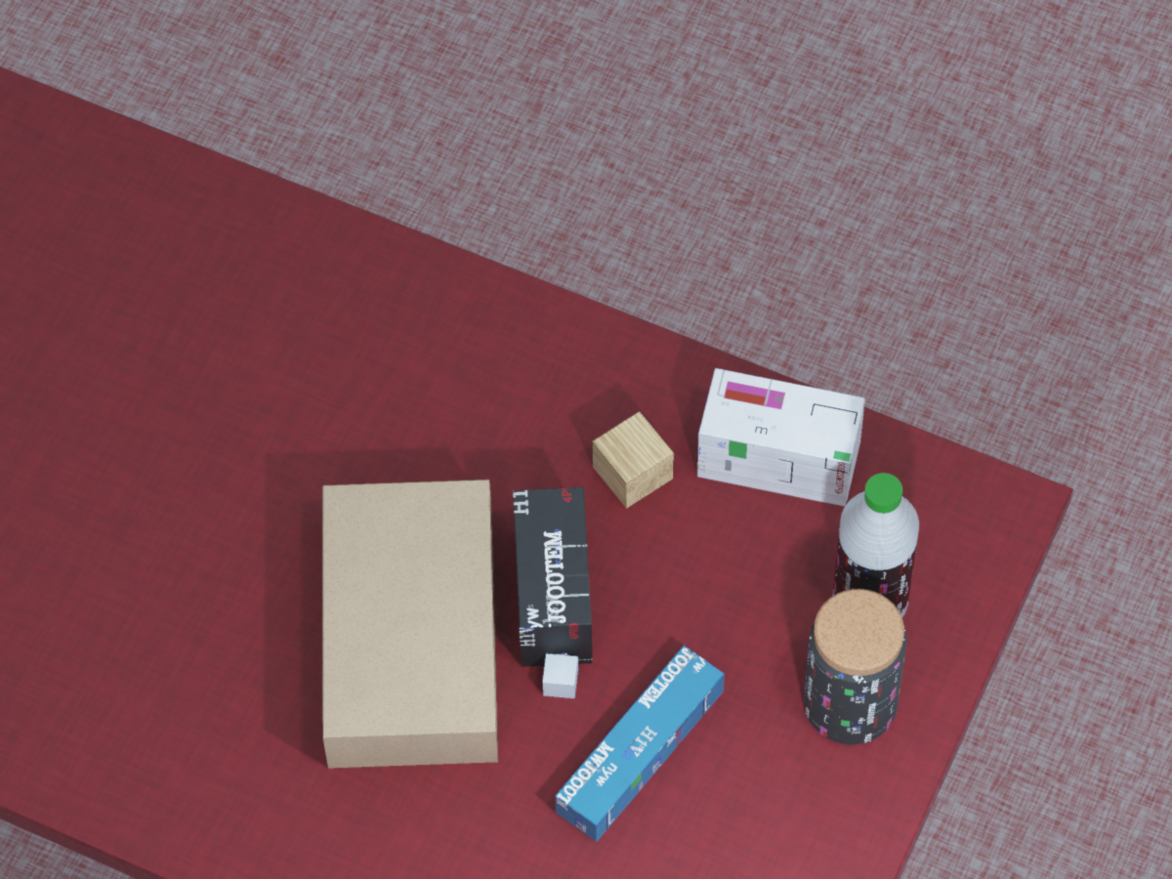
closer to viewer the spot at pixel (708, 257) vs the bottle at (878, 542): The bottle at (878, 542).
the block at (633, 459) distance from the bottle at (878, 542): 0.26 metres.
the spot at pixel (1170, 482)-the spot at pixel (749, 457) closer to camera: The spot at pixel (749, 457).
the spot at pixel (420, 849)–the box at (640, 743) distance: 0.20 metres.
